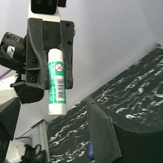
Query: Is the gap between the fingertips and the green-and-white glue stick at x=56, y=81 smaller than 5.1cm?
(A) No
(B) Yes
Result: (B)
